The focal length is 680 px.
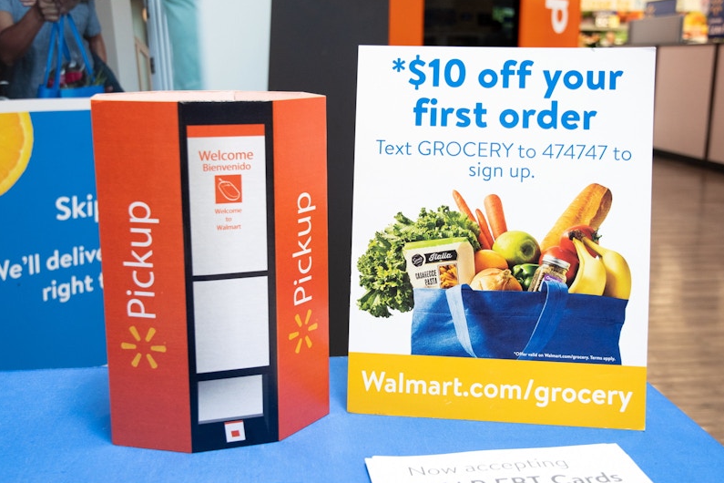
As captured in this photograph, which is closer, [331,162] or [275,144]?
[275,144]

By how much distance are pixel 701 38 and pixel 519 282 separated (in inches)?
609

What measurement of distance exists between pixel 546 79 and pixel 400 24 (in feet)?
13.3

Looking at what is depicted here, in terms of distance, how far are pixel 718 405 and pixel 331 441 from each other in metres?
2.40

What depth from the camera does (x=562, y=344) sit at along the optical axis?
78 centimetres

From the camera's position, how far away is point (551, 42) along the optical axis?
4.91 metres

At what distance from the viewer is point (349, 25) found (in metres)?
1.08

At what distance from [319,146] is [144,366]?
0.98ft

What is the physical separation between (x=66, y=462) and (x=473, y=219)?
0.51m

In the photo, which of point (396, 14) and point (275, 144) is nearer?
point (275, 144)

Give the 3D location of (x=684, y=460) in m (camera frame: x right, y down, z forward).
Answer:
(0.34, 0.23, 0.72)

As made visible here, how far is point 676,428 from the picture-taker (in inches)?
30.8

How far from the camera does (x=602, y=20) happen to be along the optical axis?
15.5 m

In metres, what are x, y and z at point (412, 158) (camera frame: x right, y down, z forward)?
(0.06, -0.10, 0.81)

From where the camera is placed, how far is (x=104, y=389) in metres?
0.89

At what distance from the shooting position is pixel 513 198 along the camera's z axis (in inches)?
31.2

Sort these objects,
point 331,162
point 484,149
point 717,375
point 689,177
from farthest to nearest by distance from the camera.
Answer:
1. point 689,177
2. point 717,375
3. point 331,162
4. point 484,149

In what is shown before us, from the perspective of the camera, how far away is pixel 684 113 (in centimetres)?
882

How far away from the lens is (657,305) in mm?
3738

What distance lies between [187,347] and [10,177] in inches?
36.1

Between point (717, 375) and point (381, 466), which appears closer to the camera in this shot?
point (381, 466)

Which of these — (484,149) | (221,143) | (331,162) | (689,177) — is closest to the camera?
(221,143)

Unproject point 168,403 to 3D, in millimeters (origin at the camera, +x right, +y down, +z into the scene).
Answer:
(-200, 168, 710)
